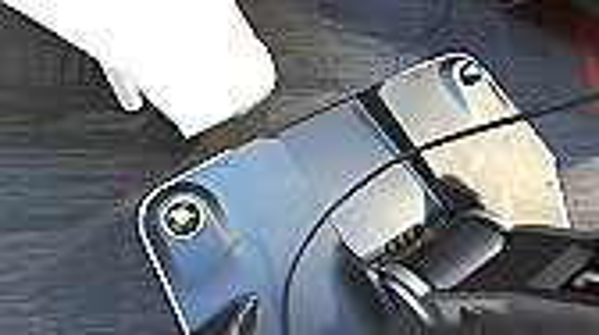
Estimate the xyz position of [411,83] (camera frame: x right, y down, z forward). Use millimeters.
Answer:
(203, -162, 556)

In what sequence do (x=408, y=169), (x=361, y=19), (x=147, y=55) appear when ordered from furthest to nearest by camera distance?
1. (x=361, y=19)
2. (x=408, y=169)
3. (x=147, y=55)

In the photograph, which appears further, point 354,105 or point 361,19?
point 361,19

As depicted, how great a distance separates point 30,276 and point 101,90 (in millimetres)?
376

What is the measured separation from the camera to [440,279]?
1.200ft

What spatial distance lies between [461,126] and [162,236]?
0.501 m

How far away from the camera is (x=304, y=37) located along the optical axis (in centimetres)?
82.1

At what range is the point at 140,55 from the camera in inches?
12.80

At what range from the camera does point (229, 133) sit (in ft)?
2.363

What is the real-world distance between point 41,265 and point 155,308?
215 millimetres

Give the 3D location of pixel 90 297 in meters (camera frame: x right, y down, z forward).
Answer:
(-0.377, 0.224, 0.586)

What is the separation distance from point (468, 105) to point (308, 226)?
371 millimetres

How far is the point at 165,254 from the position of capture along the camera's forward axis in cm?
39.2

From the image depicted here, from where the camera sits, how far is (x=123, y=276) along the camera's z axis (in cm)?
60.6

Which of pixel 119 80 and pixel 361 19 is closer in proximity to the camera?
pixel 119 80

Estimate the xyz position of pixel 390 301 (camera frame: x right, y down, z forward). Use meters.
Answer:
(0.117, 0.153, 0.392)

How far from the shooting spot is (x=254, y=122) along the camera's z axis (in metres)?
0.741

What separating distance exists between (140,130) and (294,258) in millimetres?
454

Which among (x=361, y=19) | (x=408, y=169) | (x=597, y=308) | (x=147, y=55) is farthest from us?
(x=361, y=19)

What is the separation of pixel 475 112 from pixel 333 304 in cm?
41.7

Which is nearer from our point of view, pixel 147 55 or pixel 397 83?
pixel 147 55

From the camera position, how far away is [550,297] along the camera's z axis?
0.825 feet

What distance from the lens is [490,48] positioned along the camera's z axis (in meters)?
1.004
